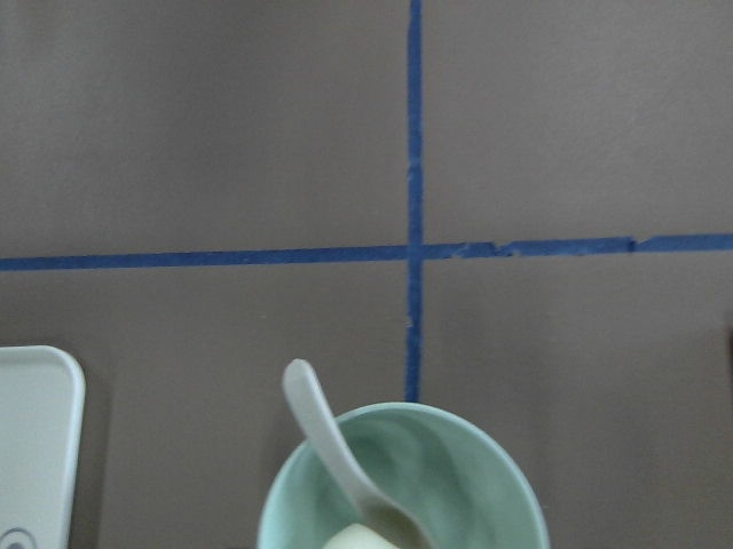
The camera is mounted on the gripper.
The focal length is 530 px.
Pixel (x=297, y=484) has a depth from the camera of 27.5 centimeters.
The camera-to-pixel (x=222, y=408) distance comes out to 33.9 centimeters.
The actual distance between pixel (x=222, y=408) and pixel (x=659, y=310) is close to 27.0 centimeters.
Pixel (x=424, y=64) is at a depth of 36.8 centimeters.
